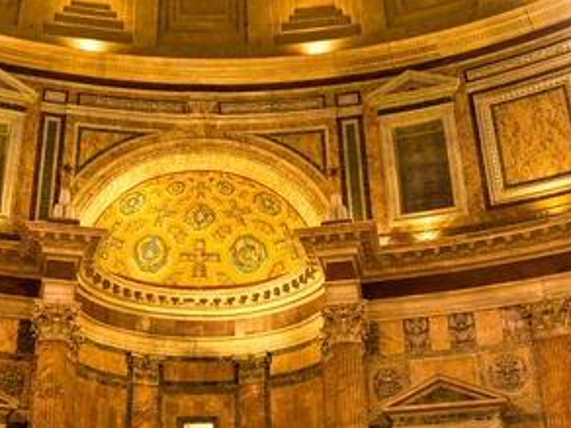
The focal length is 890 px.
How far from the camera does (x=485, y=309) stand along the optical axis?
73.2 ft

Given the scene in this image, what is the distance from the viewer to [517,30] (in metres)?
25.1

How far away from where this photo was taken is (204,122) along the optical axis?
2576 cm

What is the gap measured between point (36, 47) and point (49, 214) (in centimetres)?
511

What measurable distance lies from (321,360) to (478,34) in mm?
10035

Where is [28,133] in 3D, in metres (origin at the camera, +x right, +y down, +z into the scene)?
(-7.16, -2.24, 24.23)

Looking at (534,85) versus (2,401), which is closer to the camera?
(2,401)

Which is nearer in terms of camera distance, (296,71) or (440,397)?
(440,397)

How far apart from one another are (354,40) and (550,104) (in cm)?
614

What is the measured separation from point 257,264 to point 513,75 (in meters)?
8.90

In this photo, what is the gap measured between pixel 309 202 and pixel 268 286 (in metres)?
2.93

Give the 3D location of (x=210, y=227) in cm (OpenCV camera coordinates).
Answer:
(-228, 41, 2674)

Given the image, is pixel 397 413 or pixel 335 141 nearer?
pixel 397 413

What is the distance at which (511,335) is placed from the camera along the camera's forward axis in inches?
864

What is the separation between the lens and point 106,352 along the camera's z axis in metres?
24.4

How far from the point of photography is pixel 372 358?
22.6m

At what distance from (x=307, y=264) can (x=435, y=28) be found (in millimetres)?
8182

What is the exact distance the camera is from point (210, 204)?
2673cm

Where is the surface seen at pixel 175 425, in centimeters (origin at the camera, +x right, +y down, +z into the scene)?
(-313, 597, 2497)

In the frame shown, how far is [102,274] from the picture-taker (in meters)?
24.7

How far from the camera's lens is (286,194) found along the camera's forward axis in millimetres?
25233
